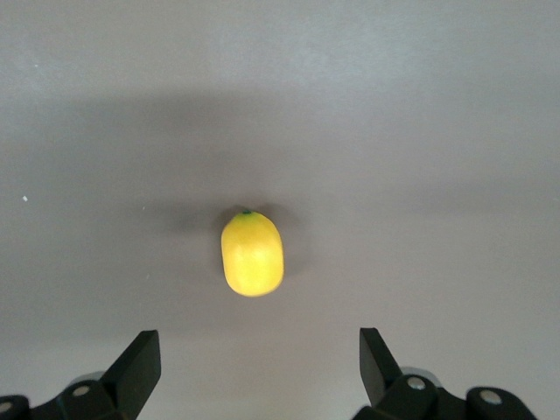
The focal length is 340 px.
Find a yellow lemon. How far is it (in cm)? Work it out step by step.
Location: (251, 242)
Opposite edges: (252, 212), (252, 296)
Apparent size = 296 − 212 = 84 px
Real size ≈ 8.3 cm
Distance = focal length × real size ÷ apparent size = 340 × 8.3 ÷ 84 = 33.6 cm
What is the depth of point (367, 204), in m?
0.361
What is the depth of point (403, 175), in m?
0.350
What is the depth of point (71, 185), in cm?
34.3
